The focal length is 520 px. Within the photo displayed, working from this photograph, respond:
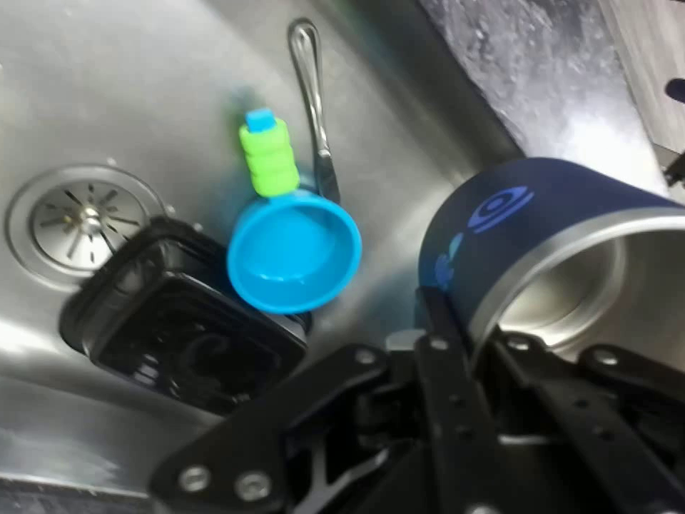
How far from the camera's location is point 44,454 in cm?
41.6

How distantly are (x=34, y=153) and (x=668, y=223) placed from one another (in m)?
0.38

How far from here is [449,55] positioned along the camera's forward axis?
0.28 meters

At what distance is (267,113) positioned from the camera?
375mm

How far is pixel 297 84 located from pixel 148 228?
16.6 centimetres

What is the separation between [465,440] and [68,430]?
456 millimetres

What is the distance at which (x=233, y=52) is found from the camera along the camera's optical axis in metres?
0.38

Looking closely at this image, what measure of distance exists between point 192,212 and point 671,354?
1.183ft

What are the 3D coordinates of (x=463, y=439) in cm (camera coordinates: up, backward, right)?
(-3.0, -8.6, 2.0)

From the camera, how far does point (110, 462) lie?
452 mm

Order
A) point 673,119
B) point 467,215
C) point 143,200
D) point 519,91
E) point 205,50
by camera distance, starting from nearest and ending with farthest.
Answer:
1. point 467,215
2. point 519,91
3. point 205,50
4. point 143,200
5. point 673,119

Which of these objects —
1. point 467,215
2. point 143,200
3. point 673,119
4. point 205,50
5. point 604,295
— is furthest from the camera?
point 673,119

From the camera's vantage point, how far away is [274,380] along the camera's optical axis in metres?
0.52

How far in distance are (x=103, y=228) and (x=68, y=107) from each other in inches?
3.89

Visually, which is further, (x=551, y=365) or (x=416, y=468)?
(x=551, y=365)

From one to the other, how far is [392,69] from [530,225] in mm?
313

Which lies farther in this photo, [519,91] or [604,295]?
[519,91]

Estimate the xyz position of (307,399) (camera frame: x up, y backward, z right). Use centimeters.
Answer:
(-2.8, -10.4, -0.7)

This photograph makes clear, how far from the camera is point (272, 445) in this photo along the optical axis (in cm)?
9.2

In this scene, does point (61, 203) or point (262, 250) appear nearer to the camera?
point (61, 203)

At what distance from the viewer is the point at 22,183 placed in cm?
37.6

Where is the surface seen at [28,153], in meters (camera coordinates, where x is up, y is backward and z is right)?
(0.071, -0.365, -0.214)

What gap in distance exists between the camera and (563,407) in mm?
95
